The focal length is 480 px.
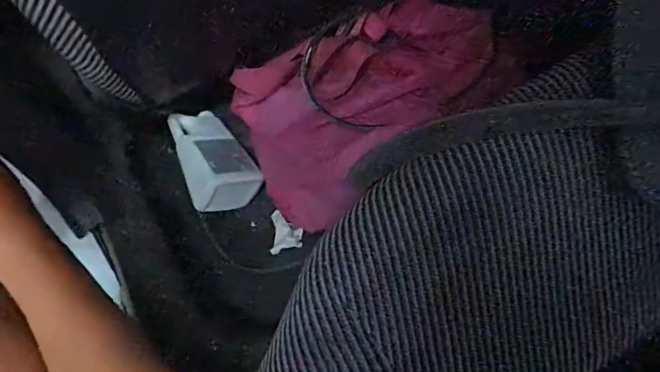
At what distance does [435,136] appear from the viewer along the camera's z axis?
1.192ft

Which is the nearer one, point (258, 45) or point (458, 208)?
point (458, 208)

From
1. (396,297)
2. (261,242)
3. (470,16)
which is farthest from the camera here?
(261,242)

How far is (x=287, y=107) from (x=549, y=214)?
1.241 feet

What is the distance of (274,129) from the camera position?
631mm

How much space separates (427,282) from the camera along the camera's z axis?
0.314 m

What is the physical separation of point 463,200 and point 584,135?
9.6cm

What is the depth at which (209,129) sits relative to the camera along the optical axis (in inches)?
26.53

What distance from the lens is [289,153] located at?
2.039ft

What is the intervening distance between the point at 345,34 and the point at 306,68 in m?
0.075

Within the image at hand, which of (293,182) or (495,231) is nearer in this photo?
(495,231)

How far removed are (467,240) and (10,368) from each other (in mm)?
362

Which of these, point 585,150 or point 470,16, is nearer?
point 585,150

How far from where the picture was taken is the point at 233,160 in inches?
25.42

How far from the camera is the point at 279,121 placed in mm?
627

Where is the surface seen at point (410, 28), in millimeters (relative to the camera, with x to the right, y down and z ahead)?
(101, -197, 607)

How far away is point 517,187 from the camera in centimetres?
32.7

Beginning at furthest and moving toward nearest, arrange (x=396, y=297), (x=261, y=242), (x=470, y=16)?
1. (x=261, y=242)
2. (x=470, y=16)
3. (x=396, y=297)

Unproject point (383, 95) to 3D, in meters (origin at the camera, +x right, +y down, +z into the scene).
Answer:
(0.066, -0.111, 0.597)

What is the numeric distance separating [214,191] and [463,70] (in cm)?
33.8

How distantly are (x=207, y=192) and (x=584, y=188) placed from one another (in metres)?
0.428

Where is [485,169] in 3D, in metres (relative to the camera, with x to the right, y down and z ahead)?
(0.107, -0.011, 0.331)

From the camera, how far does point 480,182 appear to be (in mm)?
329
